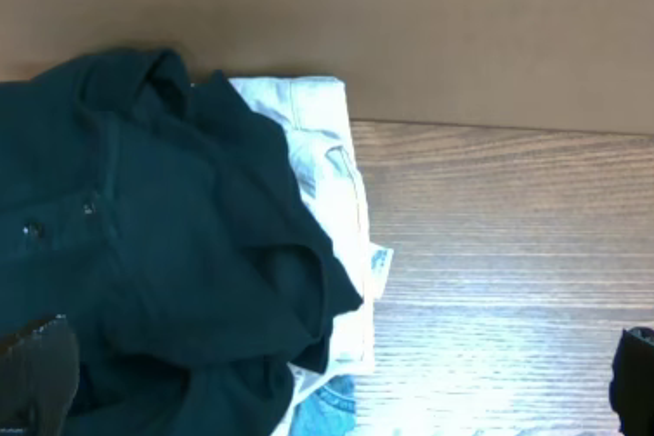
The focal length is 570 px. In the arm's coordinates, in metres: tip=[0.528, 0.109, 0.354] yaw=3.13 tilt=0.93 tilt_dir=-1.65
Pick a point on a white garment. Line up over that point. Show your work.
White garment: at (302, 103)
Spot straight below the gripper: (302, 411)
Offset right in the picture: about -0.010 m
Offset up in the picture: about 0.198 m
Picture right, in the arm's axes = (cos(yaw), sin(yaw)) = (cos(3.13), sin(3.13)) = (-1.000, 0.012)
Picture up, in the arm's axes = (-sin(yaw), cos(yaw)) = (-0.012, -1.000)
Move = offset right * picture right + offset up * picture up = -0.010 * (-1.000, 0.012) + 0.198 * (-0.012, -1.000) = (0.008, -0.198) m
Target = tip + move = (0.528, 0.109) + (0.008, -0.198) = (0.536, -0.089) m
Length of the move = sqrt(0.008^2 + (-0.198)^2) = 0.198 m
Lined up to begin with (within 0.02 m)? 0.198 >= 0.02, so no
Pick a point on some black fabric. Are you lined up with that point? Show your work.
Black fabric: at (132, 224)
Spot straight below the gripper: (302, 411)
Offset right in the picture: about -0.098 m
Offset up in the picture: about 0.087 m
Picture right, in the arm's axes = (cos(yaw), sin(yaw)) = (cos(3.13), sin(3.13)) = (-1.000, 0.012)
Picture up, in the arm's axes = (-sin(yaw), cos(yaw)) = (-0.012, -1.000)
Move = offset right * picture right + offset up * picture up = -0.098 * (-1.000, 0.012) + 0.087 * (-0.012, -1.000) = (0.097, -0.088) m
Target = tip + move = (0.528, 0.109) + (0.097, -0.088) = (0.625, 0.021) m
Length of the move = sqrt(0.097^2 + (-0.088)^2) = 0.131 m
Lined up (within 0.02 m)? 0.131 >= 0.02, so no
